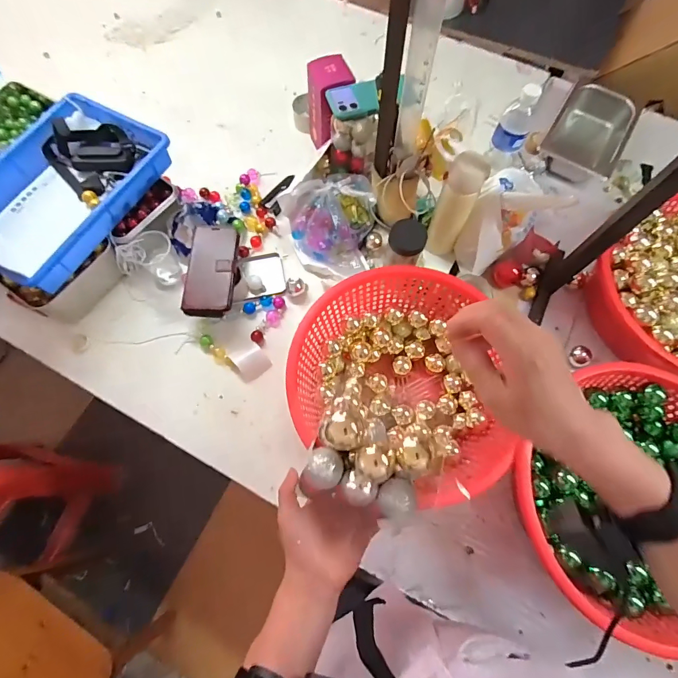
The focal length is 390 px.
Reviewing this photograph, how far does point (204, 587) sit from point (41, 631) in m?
0.48

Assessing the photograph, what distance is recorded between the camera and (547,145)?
3.070 ft

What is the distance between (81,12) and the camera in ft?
3.49

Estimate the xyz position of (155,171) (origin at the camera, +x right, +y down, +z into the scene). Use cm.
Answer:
(-35.3, -32.3, 75.7)

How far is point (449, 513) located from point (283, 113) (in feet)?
3.08

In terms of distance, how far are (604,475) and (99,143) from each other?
95.2cm

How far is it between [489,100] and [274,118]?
52.9 cm

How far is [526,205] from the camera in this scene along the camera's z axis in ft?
2.17

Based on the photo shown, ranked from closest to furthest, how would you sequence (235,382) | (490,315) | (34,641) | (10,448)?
(490,315), (235,382), (34,641), (10,448)

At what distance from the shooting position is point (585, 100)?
94.4 cm

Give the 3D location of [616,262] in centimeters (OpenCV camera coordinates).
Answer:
(48.9, -13.5, 69.2)

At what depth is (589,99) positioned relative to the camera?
93.5cm

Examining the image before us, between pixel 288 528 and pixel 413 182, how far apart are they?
0.63 metres

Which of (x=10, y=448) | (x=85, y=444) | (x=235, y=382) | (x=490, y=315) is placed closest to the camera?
(x=490, y=315)

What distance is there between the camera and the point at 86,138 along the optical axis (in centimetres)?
77.3

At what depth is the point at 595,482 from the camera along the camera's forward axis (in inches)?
11.93

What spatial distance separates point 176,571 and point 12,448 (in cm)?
62.1

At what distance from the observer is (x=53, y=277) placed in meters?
0.68

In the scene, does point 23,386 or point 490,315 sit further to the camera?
point 23,386

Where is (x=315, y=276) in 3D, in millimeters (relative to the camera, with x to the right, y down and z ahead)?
(-47, -126, 796)

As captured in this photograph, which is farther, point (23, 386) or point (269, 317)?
point (23, 386)

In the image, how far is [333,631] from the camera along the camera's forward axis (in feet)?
1.57

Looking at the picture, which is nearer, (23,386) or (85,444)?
(85,444)
